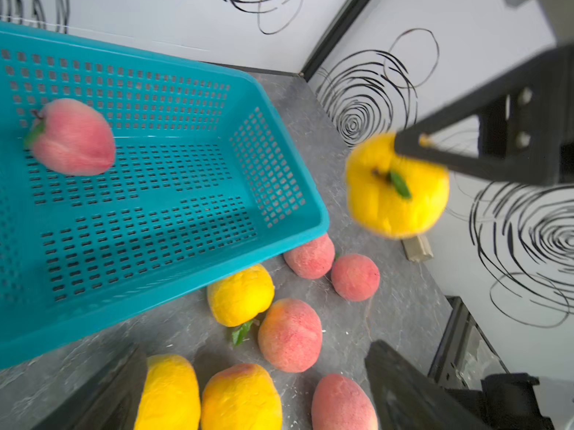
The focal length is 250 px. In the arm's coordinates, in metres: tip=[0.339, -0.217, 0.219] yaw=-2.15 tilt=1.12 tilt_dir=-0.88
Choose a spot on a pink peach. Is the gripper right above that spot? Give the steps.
Pink peach: at (73, 138)
Going straight down, the gripper lands at: (162, 366)
Error right in the picture ≈ -0.122 m
Error up in the picture ≈ 0.182 m
Picture right, in the arm's axes = (cos(yaw), sin(yaw)) = (cos(-2.15), sin(-2.15)) = (-0.547, -0.837)
Picture up, in the arm's axes = (-sin(yaw), cos(yaw)) = (0.837, -0.547)
Move = error right × picture right + error up × picture up = -0.122 × (-0.547, -0.837) + 0.182 × (0.837, -0.547) = (0.219, 0.003) m
New position = tip + move = (0.339, -0.217) + (0.219, 0.003) = (0.558, -0.214) m
Length of the move = √(0.219² + 0.003²) = 0.219 m
Lined up (within 0.02 m)? 0.219 ≥ 0.02, so no
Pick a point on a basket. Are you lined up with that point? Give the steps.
Basket: at (133, 218)
Going straight down, the gripper lands at: (162, 366)
Error right in the picture ≈ -0.049 m
Error up in the picture ≈ 0.148 m
Picture right, in the arm's axes = (cos(yaw), sin(yaw)) = (cos(-2.15), sin(-2.15)) = (-0.547, -0.837)
Picture up, in the arm's axes = (-sin(yaw), cos(yaw)) = (0.837, -0.547)
Move = error right × picture right + error up × picture up = -0.049 × (-0.547, -0.837) + 0.148 × (0.837, -0.547) = (0.151, -0.040) m
New position = tip + move = (0.339, -0.217) + (0.151, -0.040) = (0.490, -0.257) m
Length of the move = √(0.151² + (-0.040)²) = 0.156 m
Lined up (within 0.02 m)? 0.156 ≥ 0.02, so no
